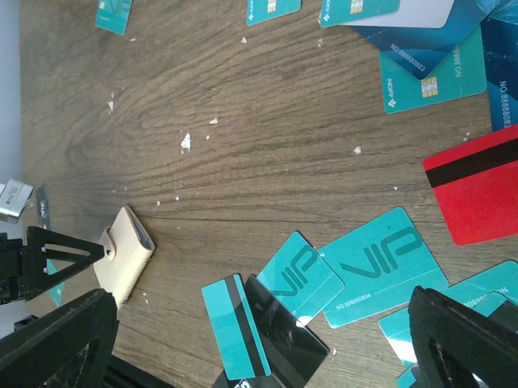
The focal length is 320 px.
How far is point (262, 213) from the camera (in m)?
0.262
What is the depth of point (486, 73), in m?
0.170
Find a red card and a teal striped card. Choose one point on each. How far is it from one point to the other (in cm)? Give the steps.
Red card: at (477, 186), depth ≈ 17.2 cm
Teal striped card: at (231, 323), depth ≈ 28.3 cm
Offset across the image ≈ 18.9 cm
Depth offset = 28.3 − 17.2 = 11.1 cm
Distance = √(offset across the image² + depth offset²) = √(18.9² + 11.1²) = 21.9 cm
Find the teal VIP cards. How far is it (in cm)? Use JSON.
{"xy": [380, 267], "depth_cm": 20.4}
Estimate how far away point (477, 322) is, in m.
0.071
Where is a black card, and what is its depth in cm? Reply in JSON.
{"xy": [283, 335], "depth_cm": 24.9}
